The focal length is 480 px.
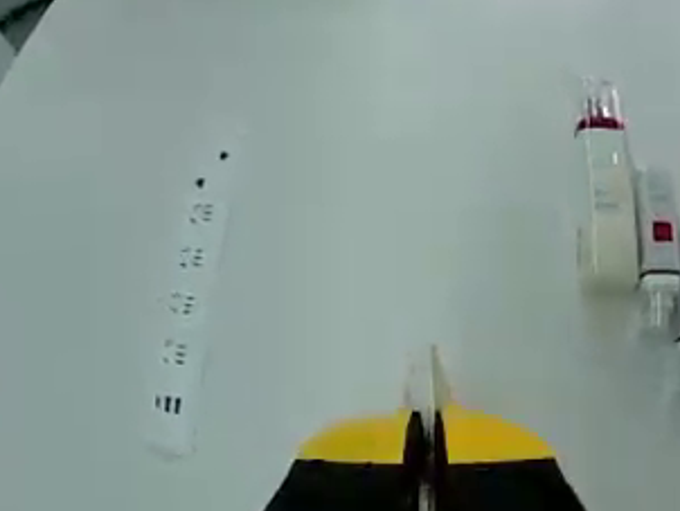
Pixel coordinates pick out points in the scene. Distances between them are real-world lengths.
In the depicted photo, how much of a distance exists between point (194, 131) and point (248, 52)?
11.0cm

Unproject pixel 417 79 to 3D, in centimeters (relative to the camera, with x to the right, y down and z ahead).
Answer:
(6.8, -15.8, 40.5)

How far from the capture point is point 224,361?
1.172 feet

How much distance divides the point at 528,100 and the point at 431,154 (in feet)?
0.322

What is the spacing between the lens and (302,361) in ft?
1.116

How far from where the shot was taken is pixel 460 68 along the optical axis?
39.7 centimetres

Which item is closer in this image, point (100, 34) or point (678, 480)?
point (678, 480)

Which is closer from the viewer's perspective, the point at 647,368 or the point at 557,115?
the point at 647,368

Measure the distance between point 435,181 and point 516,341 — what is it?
0.455 feet

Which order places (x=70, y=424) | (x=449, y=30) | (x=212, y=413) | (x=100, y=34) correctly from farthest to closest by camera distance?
(x=100, y=34) > (x=449, y=30) > (x=70, y=424) > (x=212, y=413)

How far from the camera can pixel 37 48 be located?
684 millimetres

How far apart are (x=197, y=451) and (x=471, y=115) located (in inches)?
13.82

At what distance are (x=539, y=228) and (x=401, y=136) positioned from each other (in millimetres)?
138

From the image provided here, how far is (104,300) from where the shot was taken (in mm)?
413

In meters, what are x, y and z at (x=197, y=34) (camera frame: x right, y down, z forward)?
(-0.187, -0.264, 0.528)

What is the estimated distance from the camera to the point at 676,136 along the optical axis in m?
0.313

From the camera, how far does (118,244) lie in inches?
17.06

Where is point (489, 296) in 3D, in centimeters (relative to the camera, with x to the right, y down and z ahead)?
(10.2, 3.0, 31.8)

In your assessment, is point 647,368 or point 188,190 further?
point 188,190

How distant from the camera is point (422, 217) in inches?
13.94

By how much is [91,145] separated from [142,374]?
29.3 cm

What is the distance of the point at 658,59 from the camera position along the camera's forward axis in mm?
342

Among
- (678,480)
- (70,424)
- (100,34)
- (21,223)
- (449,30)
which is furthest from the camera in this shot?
(100,34)
